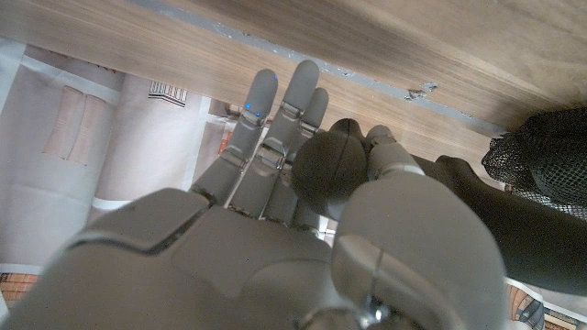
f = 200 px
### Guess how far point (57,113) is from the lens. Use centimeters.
Estimated at 40.1 cm.

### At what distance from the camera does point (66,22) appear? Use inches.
I'd estimate 9.6 in.

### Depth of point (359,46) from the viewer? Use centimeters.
Approximately 17.4 cm.

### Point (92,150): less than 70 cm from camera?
yes

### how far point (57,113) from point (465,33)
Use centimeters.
Close to 64.3 cm.

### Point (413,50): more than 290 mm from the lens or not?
no

